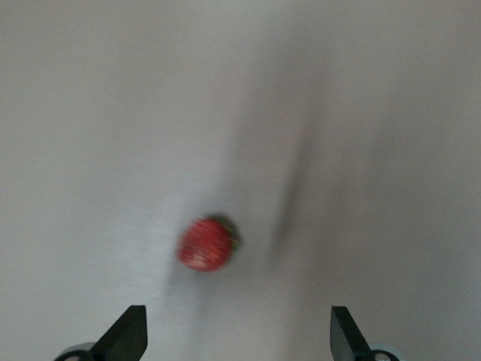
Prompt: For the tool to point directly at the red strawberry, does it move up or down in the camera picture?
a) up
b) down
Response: a) up

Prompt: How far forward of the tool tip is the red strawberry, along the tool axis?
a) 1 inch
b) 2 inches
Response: a) 1 inch

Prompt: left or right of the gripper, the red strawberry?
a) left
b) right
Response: a) left

